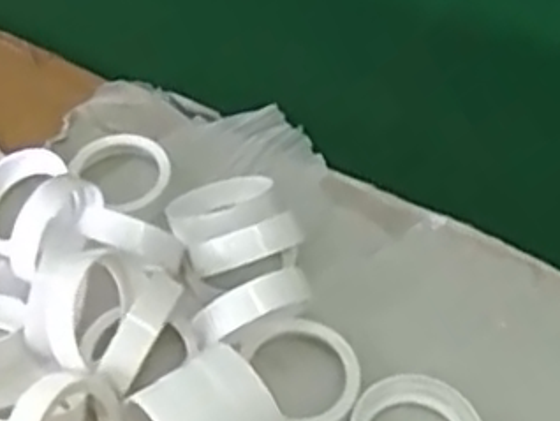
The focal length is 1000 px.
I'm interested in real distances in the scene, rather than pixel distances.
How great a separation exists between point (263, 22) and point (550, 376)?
1.287 ft

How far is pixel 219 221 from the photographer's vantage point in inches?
17.57

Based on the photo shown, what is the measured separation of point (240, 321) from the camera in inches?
16.21

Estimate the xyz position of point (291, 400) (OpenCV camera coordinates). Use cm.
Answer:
(0.4, 8.1, 44.3)

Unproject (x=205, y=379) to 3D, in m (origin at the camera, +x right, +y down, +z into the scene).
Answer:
(-0.030, 0.066, 0.403)

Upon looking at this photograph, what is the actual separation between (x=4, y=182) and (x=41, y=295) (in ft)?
0.322

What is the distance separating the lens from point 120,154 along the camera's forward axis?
525 mm

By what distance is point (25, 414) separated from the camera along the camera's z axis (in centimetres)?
38.2

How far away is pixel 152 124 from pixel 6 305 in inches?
5.50

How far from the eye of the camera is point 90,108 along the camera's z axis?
1.809 ft

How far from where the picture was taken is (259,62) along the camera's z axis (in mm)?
780

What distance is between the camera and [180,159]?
1.736 feet

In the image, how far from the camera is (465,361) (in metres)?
0.465

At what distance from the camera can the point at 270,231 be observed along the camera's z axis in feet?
1.454

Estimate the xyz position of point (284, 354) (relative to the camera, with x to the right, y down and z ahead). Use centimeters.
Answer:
(0.1, 6.3, 45.2)
